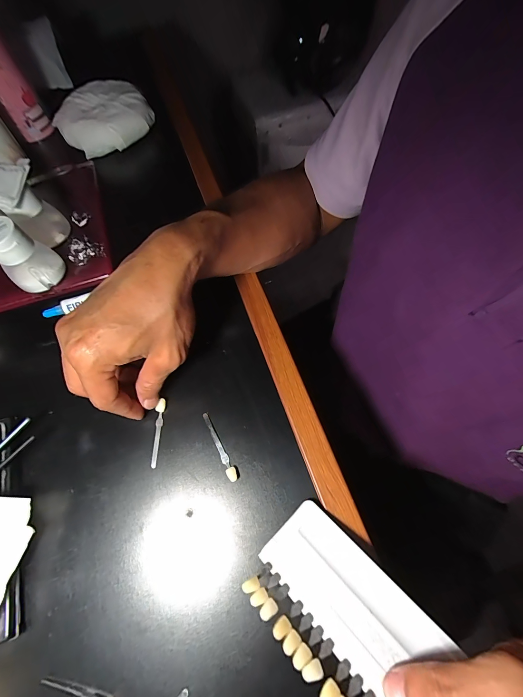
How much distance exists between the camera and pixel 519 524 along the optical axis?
16.09 inches

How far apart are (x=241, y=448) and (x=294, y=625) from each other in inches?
4.59

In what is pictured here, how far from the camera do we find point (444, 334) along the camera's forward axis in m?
0.245

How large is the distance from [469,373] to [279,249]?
0.200 m

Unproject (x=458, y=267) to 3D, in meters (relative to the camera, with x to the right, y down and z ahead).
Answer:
(0.138, -0.057, 0.210)

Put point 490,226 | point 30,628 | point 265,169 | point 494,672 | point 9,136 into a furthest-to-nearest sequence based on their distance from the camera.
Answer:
point 265,169
point 9,136
point 30,628
point 490,226
point 494,672

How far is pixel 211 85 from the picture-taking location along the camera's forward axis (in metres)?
0.864

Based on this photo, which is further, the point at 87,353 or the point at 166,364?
the point at 166,364

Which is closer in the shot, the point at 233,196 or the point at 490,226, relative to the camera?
the point at 490,226

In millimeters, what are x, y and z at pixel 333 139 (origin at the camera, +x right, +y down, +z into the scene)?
(70, -205, 292)

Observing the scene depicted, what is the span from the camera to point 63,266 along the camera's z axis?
1.065ft

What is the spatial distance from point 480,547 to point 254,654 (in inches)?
14.83

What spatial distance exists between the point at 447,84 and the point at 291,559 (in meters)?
0.328

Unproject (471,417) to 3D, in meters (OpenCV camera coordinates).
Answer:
(0.189, 0.062, 0.270)

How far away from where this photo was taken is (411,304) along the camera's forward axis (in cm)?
25.9

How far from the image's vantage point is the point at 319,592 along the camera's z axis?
0.196 meters

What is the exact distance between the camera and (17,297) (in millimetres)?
319

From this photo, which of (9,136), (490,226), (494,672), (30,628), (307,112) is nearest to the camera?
(494,672)

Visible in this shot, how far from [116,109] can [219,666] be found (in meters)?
0.587

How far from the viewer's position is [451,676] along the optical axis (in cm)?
14.7

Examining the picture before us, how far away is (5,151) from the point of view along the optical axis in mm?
381

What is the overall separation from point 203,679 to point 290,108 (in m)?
1.155

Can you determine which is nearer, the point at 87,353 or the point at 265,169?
the point at 87,353
